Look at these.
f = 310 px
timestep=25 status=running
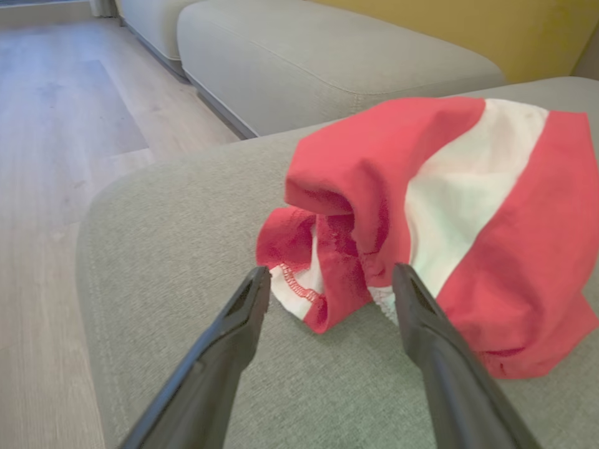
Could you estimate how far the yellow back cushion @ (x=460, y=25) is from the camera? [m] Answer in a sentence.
That's 0.854 metres.
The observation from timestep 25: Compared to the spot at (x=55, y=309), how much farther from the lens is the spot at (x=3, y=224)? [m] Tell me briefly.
Around 0.191 metres, I think.
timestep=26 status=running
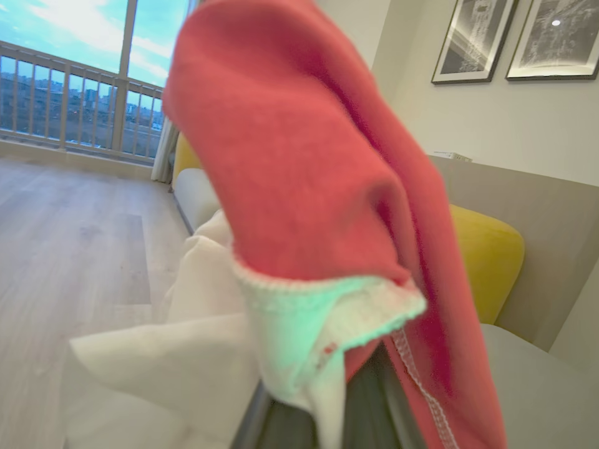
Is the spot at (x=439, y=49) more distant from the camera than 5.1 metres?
no
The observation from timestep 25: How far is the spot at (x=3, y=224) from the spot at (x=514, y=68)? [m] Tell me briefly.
Close to 1.418 metres.
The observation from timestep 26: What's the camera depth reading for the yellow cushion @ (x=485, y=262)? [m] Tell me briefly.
Looks like 0.993 metres.
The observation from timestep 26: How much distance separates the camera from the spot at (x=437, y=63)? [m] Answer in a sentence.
That's 2.188 metres.
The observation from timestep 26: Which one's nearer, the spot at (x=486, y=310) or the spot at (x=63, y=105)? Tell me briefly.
The spot at (x=486, y=310), I think.
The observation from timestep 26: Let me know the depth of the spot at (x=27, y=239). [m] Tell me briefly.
1.622 metres or so.
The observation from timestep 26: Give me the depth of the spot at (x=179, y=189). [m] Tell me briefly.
2.734 metres, roughly.
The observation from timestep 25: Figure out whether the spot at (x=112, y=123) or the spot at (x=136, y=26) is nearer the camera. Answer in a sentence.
The spot at (x=112, y=123) is nearer the lens.
